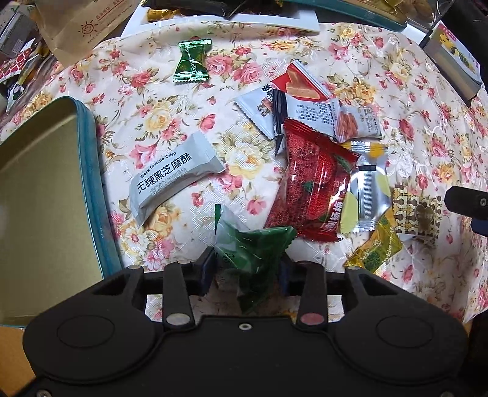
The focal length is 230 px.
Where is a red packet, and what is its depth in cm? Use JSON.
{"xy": [310, 194], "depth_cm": 14.1}
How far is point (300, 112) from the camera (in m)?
0.154
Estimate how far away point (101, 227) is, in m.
0.144
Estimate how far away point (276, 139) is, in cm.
17.0
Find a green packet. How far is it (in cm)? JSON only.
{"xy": [190, 69], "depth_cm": 18.0}
